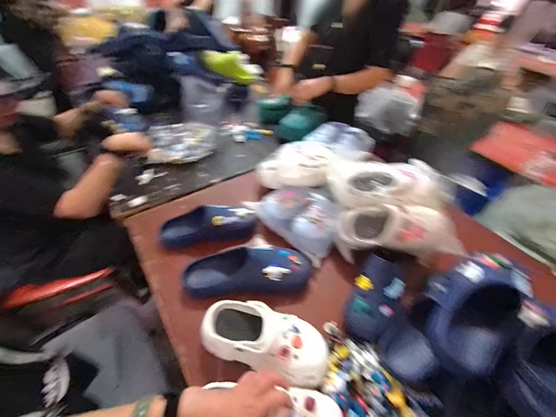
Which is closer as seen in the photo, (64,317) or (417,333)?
(417,333)

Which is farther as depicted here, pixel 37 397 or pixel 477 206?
pixel 477 206

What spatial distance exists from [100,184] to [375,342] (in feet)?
3.194

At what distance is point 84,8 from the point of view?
5.757 feet

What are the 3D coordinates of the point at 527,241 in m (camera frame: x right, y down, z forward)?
(1.168, 0.155, 1.121)

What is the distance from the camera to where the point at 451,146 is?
1.537m

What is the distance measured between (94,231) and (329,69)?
1383 millimetres

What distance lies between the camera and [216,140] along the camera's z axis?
1.020m

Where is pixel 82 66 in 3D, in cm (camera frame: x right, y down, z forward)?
(-121.0, -87.8, 148.2)

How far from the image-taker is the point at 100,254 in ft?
3.615

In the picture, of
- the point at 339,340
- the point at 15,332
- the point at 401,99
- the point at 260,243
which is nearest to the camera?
the point at 339,340

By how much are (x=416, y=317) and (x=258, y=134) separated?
853mm

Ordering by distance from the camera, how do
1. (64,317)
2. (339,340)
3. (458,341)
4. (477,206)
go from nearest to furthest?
1. (458,341)
2. (339,340)
3. (64,317)
4. (477,206)

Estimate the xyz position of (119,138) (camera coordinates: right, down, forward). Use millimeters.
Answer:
(-530, -235, 803)

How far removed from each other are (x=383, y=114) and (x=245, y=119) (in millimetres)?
1098

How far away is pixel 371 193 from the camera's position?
2.076 feet

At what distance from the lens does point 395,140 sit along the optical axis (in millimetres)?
1790

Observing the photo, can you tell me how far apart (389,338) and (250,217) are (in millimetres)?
439

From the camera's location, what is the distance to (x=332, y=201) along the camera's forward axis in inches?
26.52

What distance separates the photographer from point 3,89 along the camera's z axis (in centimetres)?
65.4

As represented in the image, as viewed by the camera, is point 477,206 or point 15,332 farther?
point 477,206

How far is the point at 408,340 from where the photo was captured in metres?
0.472

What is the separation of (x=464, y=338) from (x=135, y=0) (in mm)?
2724
